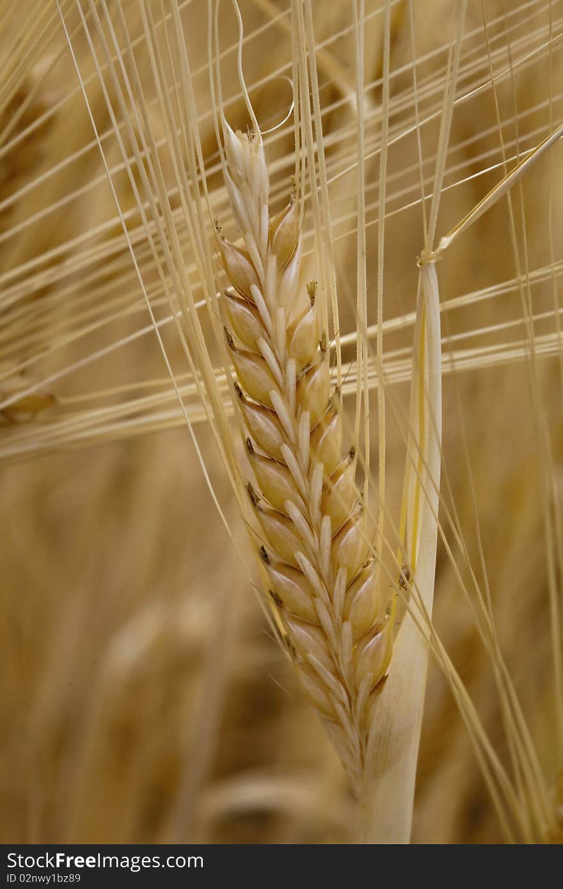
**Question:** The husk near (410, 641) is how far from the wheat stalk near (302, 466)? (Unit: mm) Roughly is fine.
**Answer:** about 24 mm

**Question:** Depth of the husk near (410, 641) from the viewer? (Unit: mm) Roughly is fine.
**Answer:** about 111 mm

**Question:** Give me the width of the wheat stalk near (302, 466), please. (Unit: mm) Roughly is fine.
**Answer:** about 12 mm

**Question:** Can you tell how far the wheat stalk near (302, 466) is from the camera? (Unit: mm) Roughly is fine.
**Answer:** about 108 mm

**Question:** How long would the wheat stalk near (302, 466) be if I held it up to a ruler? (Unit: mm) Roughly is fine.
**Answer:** about 76 mm

